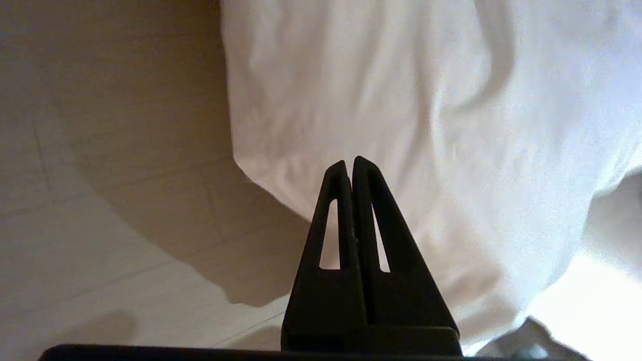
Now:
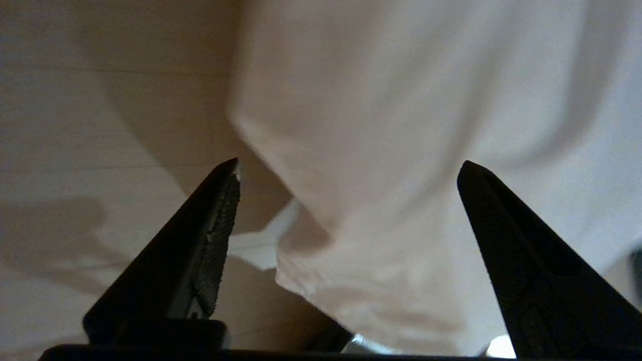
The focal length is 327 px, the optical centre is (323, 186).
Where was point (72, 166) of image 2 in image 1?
[95, 285]
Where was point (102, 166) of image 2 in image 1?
[123, 276]
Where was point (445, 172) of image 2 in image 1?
[419, 131]
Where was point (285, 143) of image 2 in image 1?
[283, 160]
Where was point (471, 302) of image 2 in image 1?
[496, 247]
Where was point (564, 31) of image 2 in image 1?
[461, 2]
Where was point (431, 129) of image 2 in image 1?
[392, 99]
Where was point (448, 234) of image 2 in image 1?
[445, 186]
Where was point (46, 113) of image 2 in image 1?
[63, 242]
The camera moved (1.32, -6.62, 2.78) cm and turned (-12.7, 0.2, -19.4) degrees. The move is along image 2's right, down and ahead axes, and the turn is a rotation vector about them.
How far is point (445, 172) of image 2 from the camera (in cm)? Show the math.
In image 1: (419, 131)
Lens distortion: small
Without the rotation = (419, 131) rotated by (12.7, -0.2, 19.4) degrees = (449, 92)
Parallax in y = 92 - 172 = -80 px
Pixels from centre = 92 - 186 = -94 px
Depth = (focal length * move down - pixels from centre * move ahead) / parallax = (327 * (-6.62) - (-94) * 2.78) / (-80) = (-2164.74 - (-261.32)) / (-80) = -1903.42 / (-80) = 23.8 cm
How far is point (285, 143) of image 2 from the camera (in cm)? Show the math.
In image 1: (283, 160)
Lens distortion: small
Without the rotation = (283, 160) rotated by (12.7, -0.2, 19.4) degrees = (304, 73)
Parallax in y = 73 - 143 = -70 px
Pixels from centre = 73 - 186 = -113 px
Depth = (focal length * move down - pixels from centre * move ahead) / parallax = (327 * (-6.62) - (-113) * 2.78) / (-70) = (-2164.74 - (-314.14)) / (-70) = -1850.6 / (-70) = 26.4 cm
